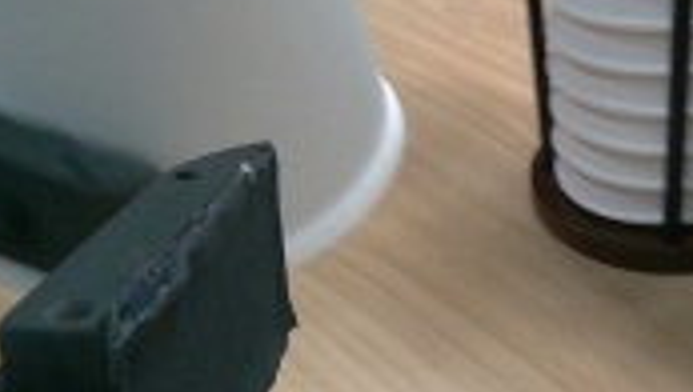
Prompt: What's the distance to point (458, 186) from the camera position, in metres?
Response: 0.364 metres

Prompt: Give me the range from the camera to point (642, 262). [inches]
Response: 11.6 inches

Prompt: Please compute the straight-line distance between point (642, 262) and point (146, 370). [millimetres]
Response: 251 millimetres

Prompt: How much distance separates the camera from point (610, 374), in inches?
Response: 10.3 inches

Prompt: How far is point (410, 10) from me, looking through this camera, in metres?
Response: 0.530 metres

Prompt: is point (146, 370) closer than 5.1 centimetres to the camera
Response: no

